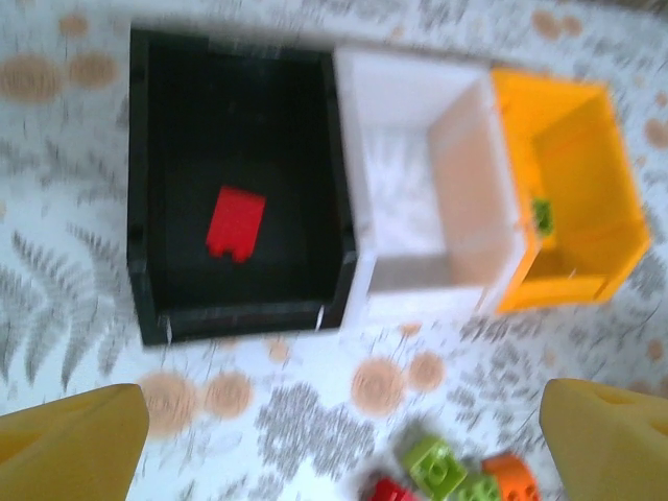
Sliding the red lego at <237, 214> straight sideways in the image until it meets the green brick at <430, 463>, which direction would it travel: left or right?
Answer:
Right.
After a quarter turn clockwise of the image, which of the red lego at <237, 214> or the green brick at <430, 463> lies closer to the right edge?
Answer:
The red lego.
Does moving the green brick at <430, 463> a short way to the left in the image take it farther from the red lego at <237, 214>?
Answer:
No.
